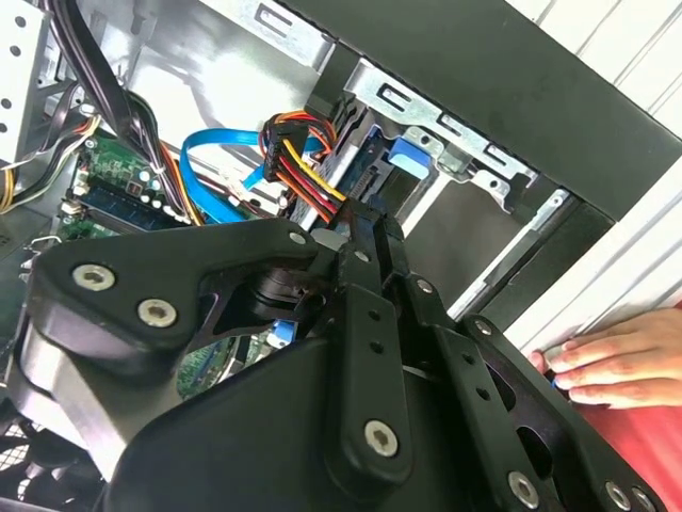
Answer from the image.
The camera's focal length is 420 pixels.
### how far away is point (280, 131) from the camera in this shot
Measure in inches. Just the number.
6.6

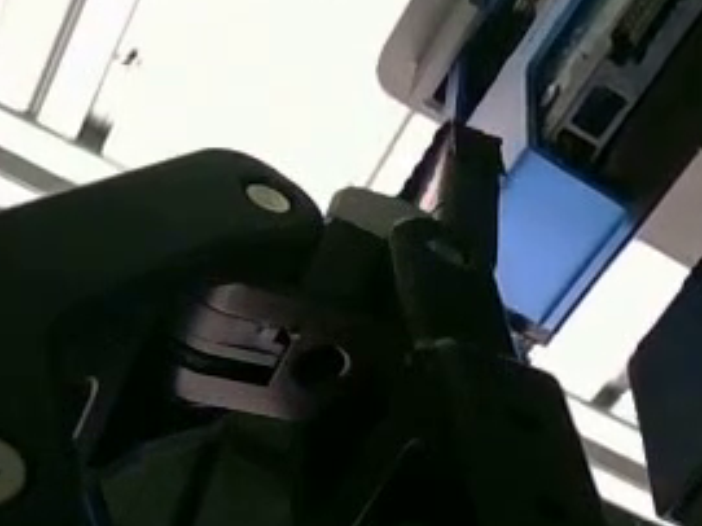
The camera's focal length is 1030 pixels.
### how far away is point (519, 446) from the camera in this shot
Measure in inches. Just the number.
3.4

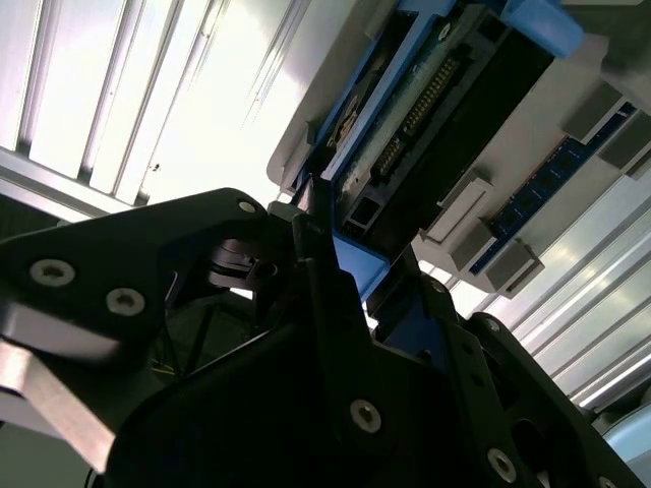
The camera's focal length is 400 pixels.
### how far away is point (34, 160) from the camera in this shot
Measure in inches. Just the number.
10.5

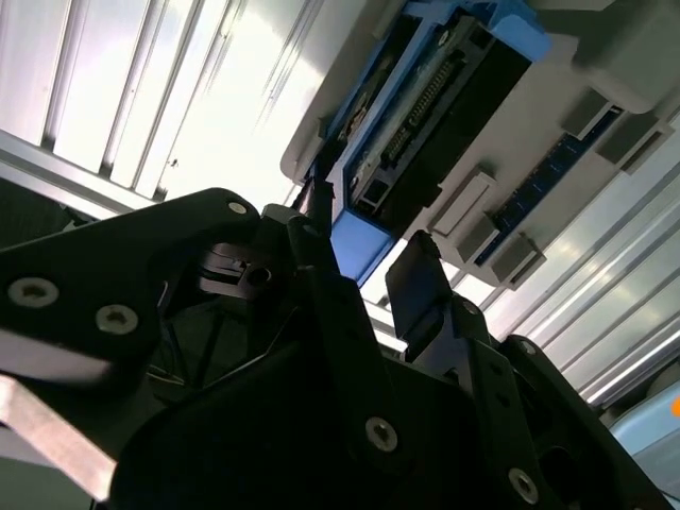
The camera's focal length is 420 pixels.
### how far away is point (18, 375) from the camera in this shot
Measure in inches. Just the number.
2.4

